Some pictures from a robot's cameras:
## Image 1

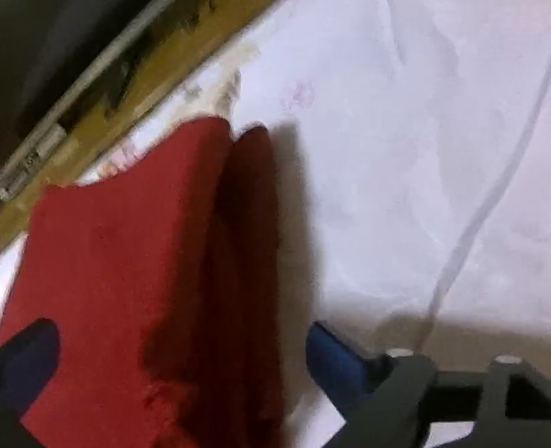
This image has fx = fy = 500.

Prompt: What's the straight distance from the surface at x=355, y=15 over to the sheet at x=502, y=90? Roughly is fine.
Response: Roughly 13 cm.

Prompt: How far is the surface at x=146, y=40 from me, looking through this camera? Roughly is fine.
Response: The surface at x=146, y=40 sits about 89 cm away.

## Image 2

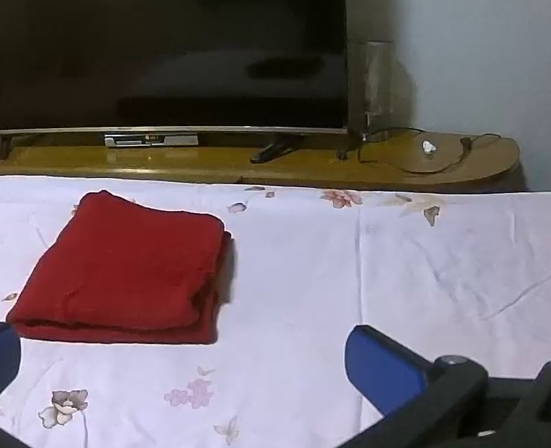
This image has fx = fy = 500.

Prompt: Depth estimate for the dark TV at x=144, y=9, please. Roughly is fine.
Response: The camera is 116 cm from the dark TV at x=144, y=9.

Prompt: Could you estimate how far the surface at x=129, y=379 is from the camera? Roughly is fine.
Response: The surface at x=129, y=379 sits about 42 cm away.

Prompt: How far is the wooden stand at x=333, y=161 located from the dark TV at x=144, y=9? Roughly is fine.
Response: Estimated: 61 cm.

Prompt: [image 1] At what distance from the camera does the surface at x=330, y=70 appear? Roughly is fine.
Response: 28 cm or so.

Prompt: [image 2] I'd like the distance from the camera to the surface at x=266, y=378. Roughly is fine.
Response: The surface at x=266, y=378 sits about 43 cm away.

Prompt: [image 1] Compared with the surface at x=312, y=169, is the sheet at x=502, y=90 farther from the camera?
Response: No.

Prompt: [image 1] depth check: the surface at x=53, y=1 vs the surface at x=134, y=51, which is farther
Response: That would be the surface at x=134, y=51.

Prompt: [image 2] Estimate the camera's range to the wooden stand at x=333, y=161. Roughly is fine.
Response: About 122 cm from the camera.

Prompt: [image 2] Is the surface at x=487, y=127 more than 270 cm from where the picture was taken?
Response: No.

